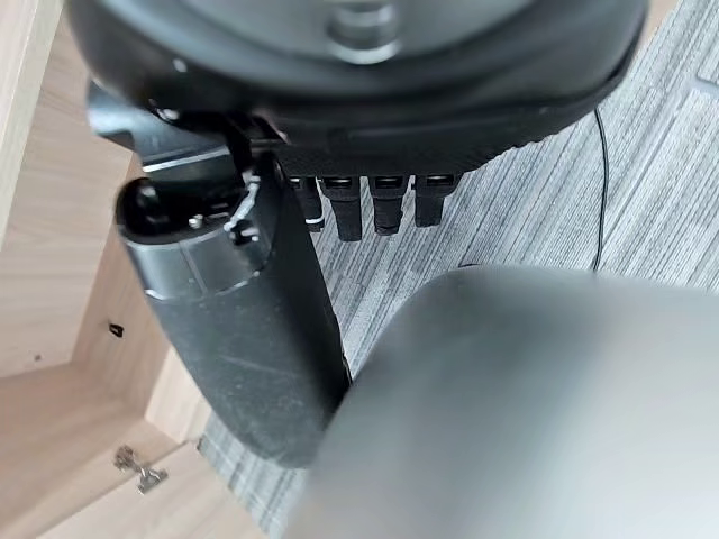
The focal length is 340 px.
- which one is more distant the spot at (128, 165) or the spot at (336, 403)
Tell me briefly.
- The spot at (128, 165), by depth.
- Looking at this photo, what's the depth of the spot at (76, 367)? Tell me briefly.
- The camera is 676 mm from the spot at (76, 367).
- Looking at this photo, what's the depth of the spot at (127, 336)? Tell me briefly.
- I'd estimate 628 mm.
